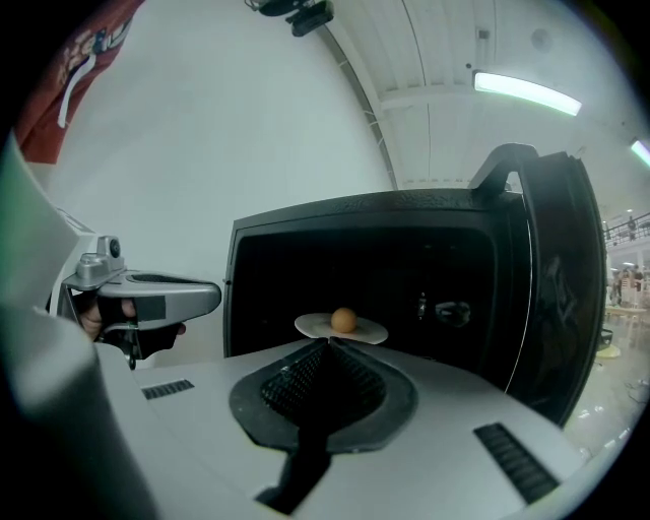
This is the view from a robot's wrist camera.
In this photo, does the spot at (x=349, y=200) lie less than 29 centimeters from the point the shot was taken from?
yep
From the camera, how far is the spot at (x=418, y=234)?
12.0 centimeters, roughly.
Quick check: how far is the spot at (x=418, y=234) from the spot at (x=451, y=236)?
approx 2.8 centimeters
